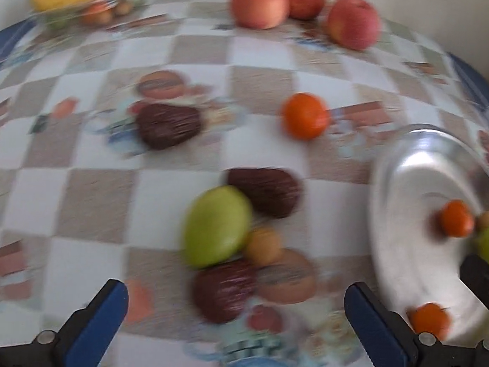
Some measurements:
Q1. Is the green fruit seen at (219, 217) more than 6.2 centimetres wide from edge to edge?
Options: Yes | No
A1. No

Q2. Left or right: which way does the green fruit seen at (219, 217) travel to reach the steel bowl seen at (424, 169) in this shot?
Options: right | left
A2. right

